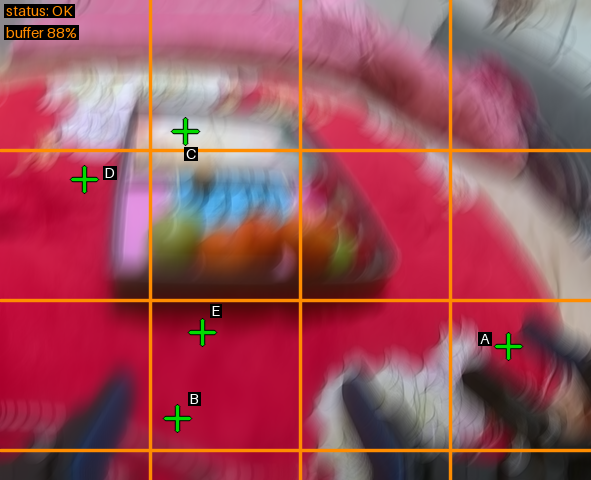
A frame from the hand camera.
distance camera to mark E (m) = 0.207
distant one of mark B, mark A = mark A
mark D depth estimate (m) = 0.267
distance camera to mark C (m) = 0.376
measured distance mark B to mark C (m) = 0.330
